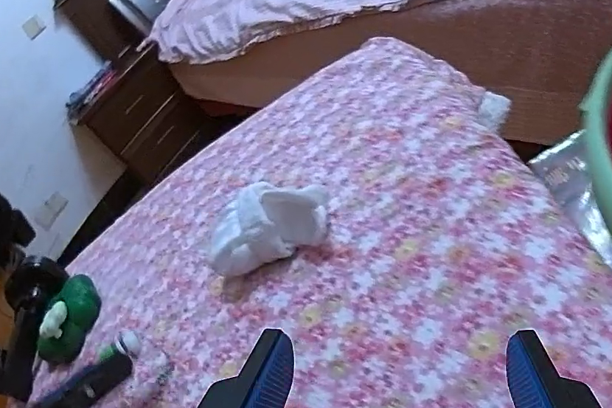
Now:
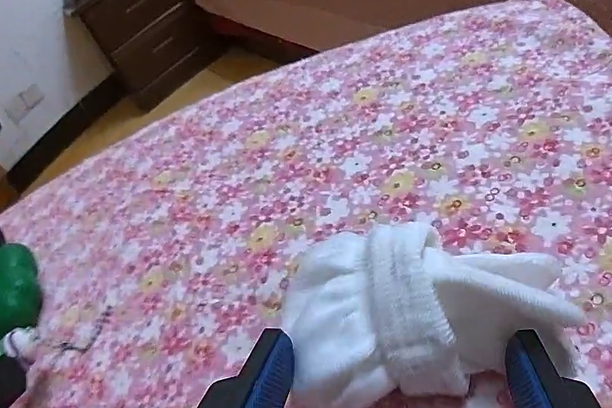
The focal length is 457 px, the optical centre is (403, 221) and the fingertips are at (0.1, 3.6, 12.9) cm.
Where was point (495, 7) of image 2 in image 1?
[348, 57]
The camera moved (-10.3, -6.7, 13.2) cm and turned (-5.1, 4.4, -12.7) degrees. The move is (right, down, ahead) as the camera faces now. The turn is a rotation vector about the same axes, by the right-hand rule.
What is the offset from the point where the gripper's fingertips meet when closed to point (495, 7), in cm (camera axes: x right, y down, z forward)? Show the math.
Match in image 1: (348, 57)
Lens distortion: too large to triangulate
Depth by eye ~ 26.5 cm
Right of the camera ~ 5.9 cm
Down from the camera ~ -13.7 cm
Offset = (right, down, depth) - fingertips = (5.9, -13.7, 26.5) - (0.1, 3.6, 12.9) = (5.8, -17.3, 13.6) cm
Between the fingers? no
